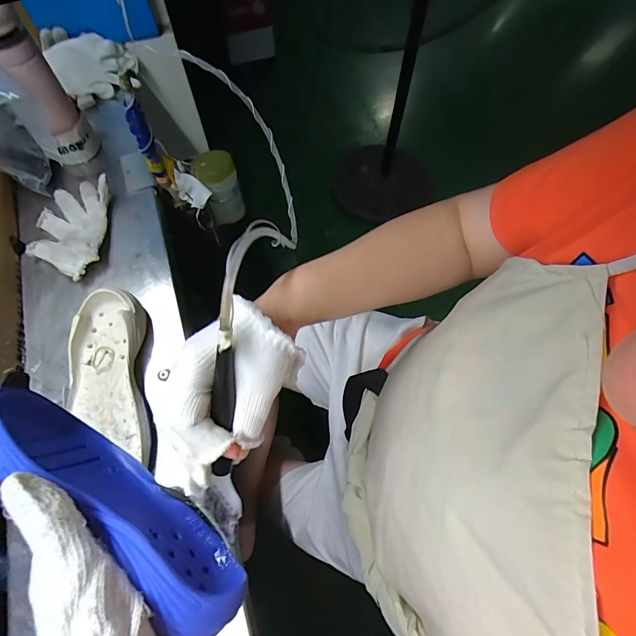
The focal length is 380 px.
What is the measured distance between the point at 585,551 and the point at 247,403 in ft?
0.635

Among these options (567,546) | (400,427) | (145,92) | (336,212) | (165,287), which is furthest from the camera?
(336,212)

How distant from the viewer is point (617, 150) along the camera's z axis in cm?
21.2

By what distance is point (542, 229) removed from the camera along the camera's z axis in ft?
0.837

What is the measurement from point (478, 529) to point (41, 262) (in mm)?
657

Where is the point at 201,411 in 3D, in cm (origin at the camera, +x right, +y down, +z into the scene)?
(-7.6, 6.2, 24.7)

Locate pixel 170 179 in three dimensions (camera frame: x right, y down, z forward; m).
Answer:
(-0.253, -0.237, 0.645)

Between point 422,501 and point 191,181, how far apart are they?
0.665m

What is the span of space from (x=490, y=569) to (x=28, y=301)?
2.086 feet

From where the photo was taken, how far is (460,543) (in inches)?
7.85

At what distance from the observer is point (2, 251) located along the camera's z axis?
561mm

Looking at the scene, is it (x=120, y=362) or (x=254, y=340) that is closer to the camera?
(x=254, y=340)

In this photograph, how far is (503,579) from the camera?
0.177 metres

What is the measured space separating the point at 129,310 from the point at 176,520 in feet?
0.983

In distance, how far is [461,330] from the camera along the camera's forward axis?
250mm

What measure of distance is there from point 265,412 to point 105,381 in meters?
0.323

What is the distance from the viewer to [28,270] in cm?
56.5

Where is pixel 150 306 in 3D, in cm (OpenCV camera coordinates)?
(-24.6, -1.7, 55.2)

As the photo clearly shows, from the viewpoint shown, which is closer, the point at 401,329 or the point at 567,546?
the point at 567,546

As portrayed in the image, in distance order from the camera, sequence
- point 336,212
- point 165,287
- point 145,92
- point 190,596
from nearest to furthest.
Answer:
point 190,596, point 165,287, point 145,92, point 336,212

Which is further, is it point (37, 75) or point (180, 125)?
point (180, 125)

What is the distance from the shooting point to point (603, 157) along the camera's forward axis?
0.219m

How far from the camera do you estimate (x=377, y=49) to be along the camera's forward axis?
1.137 meters
